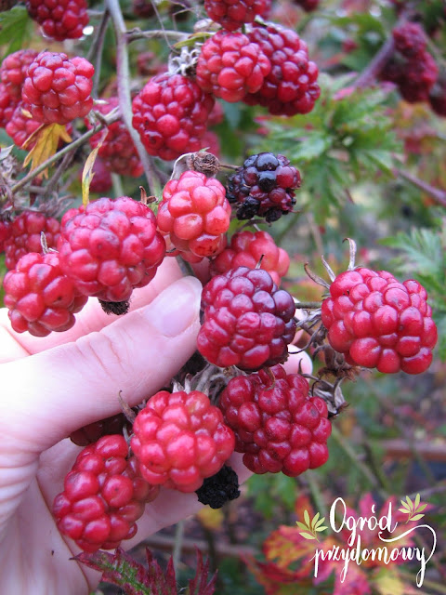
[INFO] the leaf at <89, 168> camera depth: 16.7 cm
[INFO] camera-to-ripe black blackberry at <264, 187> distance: 16.6 cm
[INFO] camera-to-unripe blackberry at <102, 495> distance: 15.8 cm
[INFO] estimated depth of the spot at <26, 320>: 15.6 cm
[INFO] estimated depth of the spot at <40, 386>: 17.1 cm
